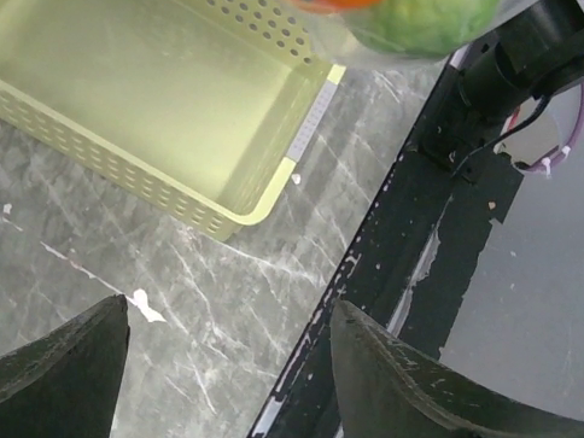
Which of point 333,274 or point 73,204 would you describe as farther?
point 333,274

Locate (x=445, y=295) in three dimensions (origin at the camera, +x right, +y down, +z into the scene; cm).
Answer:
(14.0, 7.0, 48.6)

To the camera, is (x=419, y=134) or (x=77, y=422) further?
(x=419, y=134)

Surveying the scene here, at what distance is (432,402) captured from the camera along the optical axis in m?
0.078

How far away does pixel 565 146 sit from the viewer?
0.584 meters

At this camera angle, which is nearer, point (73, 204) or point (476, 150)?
point (73, 204)

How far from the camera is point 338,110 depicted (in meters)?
0.519

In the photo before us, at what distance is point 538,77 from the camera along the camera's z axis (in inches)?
18.13

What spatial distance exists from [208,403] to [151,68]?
296 millimetres

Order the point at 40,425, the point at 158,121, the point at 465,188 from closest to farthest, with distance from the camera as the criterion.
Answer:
the point at 40,425 → the point at 158,121 → the point at 465,188

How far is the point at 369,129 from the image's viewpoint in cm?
52.3

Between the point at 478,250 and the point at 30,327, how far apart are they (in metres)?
0.402

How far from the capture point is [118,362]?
0.135m

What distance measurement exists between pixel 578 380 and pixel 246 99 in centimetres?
41.0

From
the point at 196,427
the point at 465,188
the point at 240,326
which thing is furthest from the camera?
the point at 465,188

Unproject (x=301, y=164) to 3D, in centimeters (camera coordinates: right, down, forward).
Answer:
(0.7, -5.0, 48.7)

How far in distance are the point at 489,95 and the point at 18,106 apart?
16.48 inches

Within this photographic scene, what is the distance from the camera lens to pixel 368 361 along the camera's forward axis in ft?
0.332

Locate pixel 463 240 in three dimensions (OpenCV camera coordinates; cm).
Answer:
(16.3, 2.1, 51.1)

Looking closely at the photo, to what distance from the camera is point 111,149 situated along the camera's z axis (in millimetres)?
350

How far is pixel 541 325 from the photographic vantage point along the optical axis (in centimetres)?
51.0

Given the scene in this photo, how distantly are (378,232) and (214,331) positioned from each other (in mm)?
178

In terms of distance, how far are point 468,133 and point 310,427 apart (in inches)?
12.80
